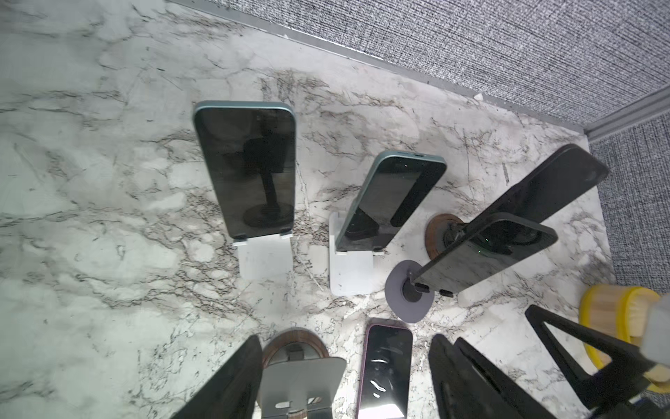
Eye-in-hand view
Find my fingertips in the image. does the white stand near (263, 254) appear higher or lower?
Higher.

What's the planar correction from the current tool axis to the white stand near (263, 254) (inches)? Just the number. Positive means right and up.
-4.0, -3.6

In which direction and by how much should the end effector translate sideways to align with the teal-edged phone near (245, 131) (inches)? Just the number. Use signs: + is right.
-2.8

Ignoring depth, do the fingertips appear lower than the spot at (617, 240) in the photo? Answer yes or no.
Yes.

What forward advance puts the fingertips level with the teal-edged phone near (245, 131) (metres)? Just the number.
0.117

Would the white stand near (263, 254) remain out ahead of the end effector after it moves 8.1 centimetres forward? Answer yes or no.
Yes.

